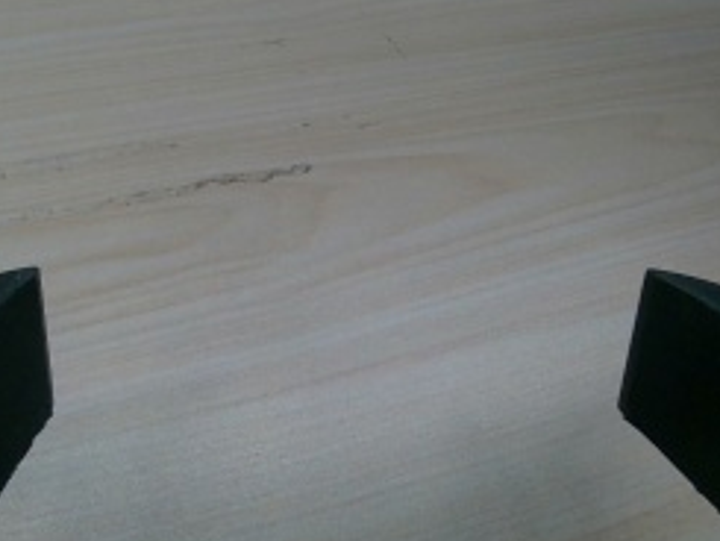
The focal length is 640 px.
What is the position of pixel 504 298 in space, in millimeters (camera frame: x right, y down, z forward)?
(36, 7, 170)

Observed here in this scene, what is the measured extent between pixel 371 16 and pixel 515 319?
0.17 meters

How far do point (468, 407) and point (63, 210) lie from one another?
0.13 metres

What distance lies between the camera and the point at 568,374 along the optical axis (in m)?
0.15

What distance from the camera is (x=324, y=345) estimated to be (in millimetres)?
155

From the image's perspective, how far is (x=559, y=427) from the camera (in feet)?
0.48

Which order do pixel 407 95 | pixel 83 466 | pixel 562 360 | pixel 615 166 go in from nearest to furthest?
pixel 83 466 → pixel 562 360 → pixel 615 166 → pixel 407 95

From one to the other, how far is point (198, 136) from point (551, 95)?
12.8 centimetres

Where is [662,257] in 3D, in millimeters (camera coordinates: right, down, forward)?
(81, -4, 185)

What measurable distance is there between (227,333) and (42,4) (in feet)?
0.69

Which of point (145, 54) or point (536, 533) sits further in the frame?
point (145, 54)

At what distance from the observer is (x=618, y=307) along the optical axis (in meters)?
0.17

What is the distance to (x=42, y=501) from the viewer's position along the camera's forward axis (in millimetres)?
122

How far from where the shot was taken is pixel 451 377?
0.15m

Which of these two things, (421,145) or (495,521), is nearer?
(495,521)

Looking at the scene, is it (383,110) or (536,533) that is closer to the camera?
(536,533)

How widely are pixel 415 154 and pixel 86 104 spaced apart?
0.12m

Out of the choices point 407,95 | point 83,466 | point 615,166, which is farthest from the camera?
point 407,95

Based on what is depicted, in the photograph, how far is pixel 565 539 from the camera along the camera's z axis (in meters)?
0.13

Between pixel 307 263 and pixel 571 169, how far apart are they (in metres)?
0.09

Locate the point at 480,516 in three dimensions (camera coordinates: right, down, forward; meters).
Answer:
(0.023, 0.048, 0.130)

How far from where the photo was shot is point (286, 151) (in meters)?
0.21

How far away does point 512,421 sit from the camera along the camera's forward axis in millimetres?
145
